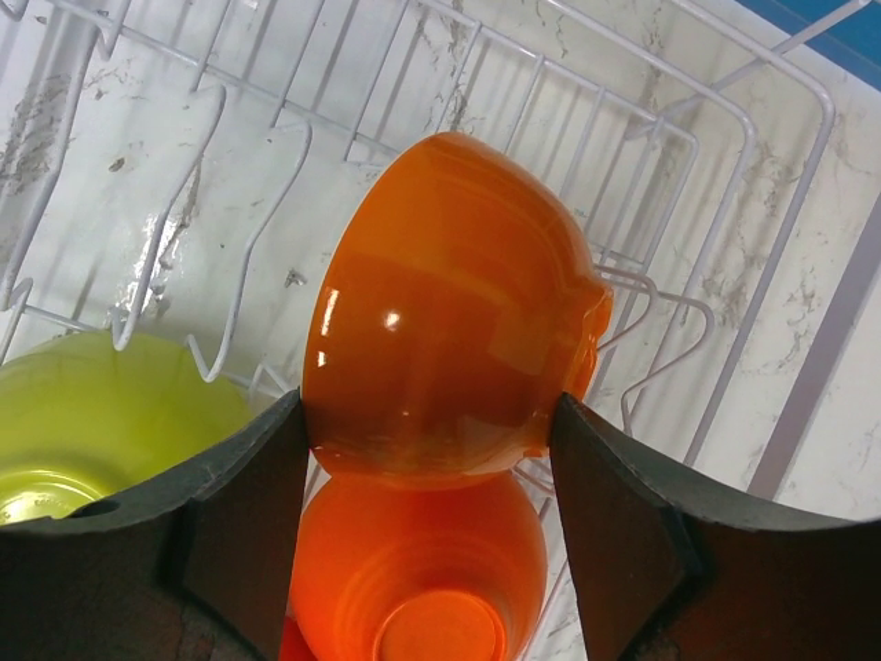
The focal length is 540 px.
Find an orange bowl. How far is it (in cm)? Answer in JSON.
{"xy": [463, 309], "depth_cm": 13.2}
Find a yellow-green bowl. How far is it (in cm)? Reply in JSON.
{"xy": [99, 419], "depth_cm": 16.4}
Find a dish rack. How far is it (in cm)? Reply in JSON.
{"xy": [209, 193], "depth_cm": 22.9}
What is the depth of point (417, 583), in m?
0.182
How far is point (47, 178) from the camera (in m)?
0.218
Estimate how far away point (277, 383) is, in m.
0.243
